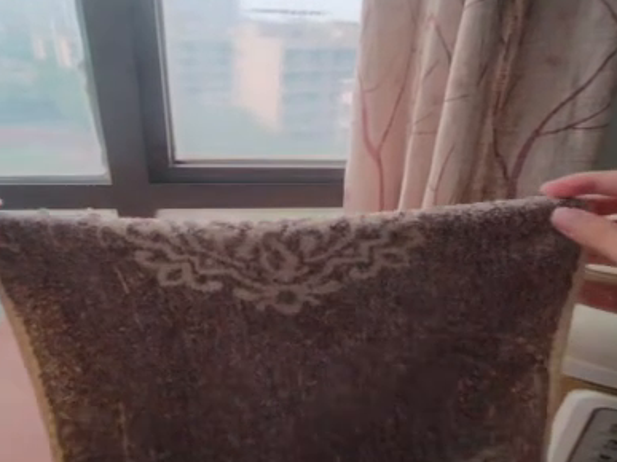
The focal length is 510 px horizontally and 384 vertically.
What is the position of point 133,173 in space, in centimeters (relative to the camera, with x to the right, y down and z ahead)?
(-25.5, -11.1, 71.5)

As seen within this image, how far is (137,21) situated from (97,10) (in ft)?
0.15

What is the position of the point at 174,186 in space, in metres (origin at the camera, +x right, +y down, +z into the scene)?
(-0.207, -0.092, 0.761)

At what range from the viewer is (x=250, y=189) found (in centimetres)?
77.0

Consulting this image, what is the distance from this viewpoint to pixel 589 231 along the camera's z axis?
25.5 centimetres

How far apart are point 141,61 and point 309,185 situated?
323 mm

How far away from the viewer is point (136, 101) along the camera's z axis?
25.90 inches

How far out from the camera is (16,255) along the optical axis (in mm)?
269

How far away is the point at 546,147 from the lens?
59.8cm

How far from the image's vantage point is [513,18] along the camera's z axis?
0.59 metres

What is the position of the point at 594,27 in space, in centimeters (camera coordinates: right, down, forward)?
(29.0, -27.5, 52.3)

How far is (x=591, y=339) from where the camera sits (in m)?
0.33

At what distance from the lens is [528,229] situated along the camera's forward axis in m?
0.27

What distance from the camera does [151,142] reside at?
2.309 feet
